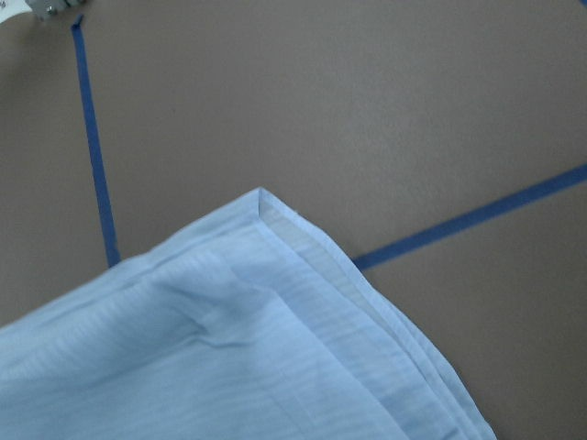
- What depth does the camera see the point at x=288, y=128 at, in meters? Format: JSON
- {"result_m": 0.322}
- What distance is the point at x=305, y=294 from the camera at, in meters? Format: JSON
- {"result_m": 0.259}
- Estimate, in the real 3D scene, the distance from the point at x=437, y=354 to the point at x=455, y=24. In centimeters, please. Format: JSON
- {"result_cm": 25.0}
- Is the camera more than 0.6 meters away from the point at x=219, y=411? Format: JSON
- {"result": false}
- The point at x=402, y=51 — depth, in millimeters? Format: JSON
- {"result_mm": 330}
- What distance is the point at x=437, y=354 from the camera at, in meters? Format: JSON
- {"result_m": 0.233}
